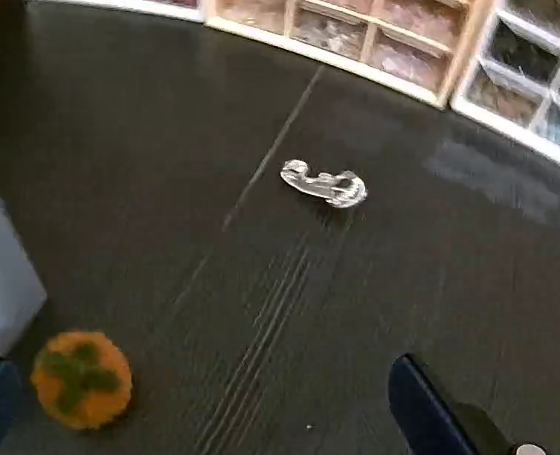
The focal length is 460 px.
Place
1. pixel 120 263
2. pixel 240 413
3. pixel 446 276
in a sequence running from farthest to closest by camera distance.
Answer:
pixel 446 276 > pixel 120 263 > pixel 240 413

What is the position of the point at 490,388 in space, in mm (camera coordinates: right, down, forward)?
(96, 69, 180)

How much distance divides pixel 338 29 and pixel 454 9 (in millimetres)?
80

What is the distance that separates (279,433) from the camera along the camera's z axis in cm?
15.8

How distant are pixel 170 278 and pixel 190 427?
0.211 feet

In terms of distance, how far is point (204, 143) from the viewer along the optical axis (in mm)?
239

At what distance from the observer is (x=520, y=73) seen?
0.255 m

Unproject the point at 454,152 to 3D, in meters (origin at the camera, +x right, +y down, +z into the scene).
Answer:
(0.108, -0.045, 0.266)

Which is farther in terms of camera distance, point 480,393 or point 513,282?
point 513,282

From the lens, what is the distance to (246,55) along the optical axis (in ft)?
0.966

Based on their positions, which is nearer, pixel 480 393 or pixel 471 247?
pixel 480 393

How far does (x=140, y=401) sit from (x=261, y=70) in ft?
0.707

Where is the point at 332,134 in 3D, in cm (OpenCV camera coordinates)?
(3.1, -5.3, 25.7)

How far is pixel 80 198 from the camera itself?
0.206 meters

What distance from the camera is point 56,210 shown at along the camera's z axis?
0.658 feet

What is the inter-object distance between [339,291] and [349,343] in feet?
0.080

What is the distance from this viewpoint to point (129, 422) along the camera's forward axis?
151 mm

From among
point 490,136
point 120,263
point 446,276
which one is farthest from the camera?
point 490,136

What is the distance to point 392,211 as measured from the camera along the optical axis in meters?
0.230

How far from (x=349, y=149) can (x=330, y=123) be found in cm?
2.1

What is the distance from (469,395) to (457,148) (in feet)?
0.503

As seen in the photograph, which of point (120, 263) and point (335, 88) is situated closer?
point (120, 263)

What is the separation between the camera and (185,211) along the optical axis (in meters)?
0.211
